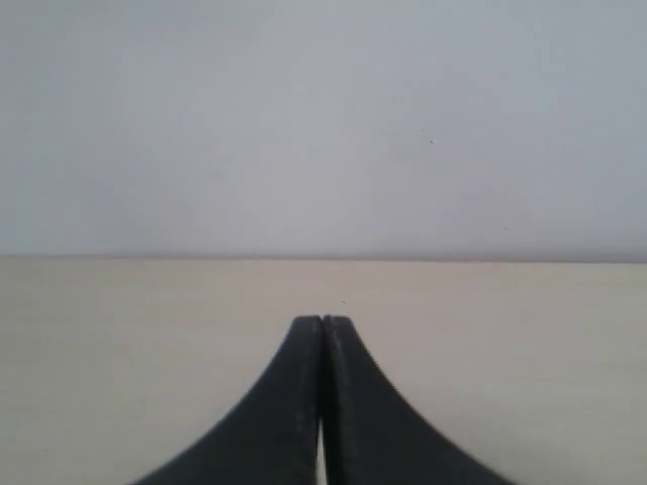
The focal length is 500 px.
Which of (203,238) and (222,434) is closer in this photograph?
(222,434)

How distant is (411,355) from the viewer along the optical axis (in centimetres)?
53.3

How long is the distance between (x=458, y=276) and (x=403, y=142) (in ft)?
0.67

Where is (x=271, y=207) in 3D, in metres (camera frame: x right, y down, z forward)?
(-0.059, -0.015, 0.585)

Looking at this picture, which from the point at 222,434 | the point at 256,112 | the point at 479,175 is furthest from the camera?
the point at 479,175

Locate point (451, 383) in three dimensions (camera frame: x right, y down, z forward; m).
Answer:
(0.131, 0.165, 0.504)

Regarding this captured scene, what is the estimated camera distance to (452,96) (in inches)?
18.02

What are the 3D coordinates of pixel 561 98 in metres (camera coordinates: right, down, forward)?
(0.217, -0.110, 0.454)

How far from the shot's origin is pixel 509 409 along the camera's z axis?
47.9cm

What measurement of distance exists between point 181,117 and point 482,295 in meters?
0.39

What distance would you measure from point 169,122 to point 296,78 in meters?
0.14

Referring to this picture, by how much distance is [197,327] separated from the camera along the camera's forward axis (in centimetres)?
58.0

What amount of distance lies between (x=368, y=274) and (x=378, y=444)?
562 millimetres

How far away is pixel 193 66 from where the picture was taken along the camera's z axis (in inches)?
17.83

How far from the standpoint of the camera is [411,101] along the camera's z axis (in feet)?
1.52

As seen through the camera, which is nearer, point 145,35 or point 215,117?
point 145,35

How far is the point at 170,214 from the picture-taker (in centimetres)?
60.7

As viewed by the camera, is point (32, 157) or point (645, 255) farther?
point (645, 255)

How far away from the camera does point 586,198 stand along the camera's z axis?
0.54 meters

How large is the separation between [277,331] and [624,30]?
0.44m

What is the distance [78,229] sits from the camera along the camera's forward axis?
0.64 metres

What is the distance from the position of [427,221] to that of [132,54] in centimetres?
35.5

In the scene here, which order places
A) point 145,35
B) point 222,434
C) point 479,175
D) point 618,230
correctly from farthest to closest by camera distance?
point 618,230 → point 479,175 → point 145,35 → point 222,434
